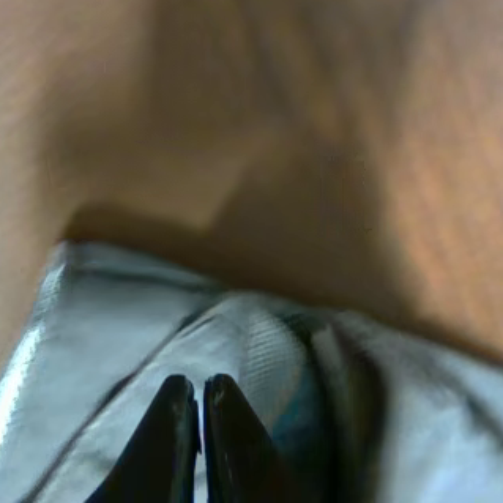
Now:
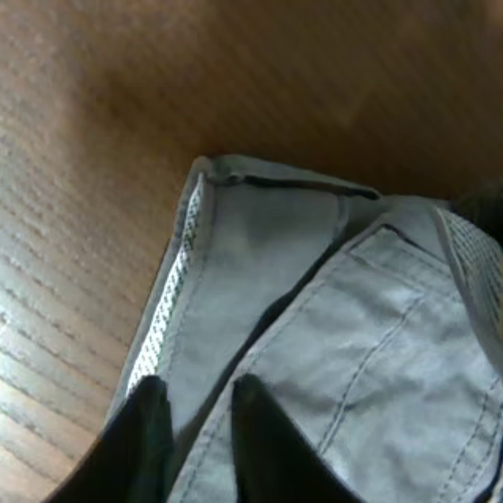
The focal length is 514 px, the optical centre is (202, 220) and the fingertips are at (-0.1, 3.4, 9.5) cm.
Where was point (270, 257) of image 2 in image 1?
[115, 342]
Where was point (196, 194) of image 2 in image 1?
[57, 274]
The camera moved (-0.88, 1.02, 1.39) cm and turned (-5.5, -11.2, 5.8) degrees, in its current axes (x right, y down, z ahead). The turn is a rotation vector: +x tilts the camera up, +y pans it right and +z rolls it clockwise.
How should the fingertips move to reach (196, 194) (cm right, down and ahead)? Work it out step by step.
Same point in image 1: (57, 274)
Lens distortion: small
Corrected for the turn = (57, 274) rotated by (5.5, 11.2, -5.8) degrees = (165, 232)
Parallax in y = 232 - 194 = 38 px
Pixels from centre = 232 - 220 = 12 px
Depth = (focal length · move down - pixels from centre · move ahead) / parallax = (514 · 1.02 - 12 · 1.39) / 38 = (524.28 - 16.68) / 38 = 507.6 / 38 = 13.4 cm
Right of the camera = (x - centre x) · depth / focal length = (196 - 202) · 13.4 / 514 = -0.2 cm
Down from the camera = (y - centre y) · depth / focal length = (194 - 220) · 13.4 / 514 = -0.7 cm
Offset = (right, down, depth) - fingertips = (-0.2, -0.7, 13.4) - (-0.1, 3.4, 9.5) = (-0.1, -4.1, 3.9) cm
Would the fingertips close on that exact spot? no
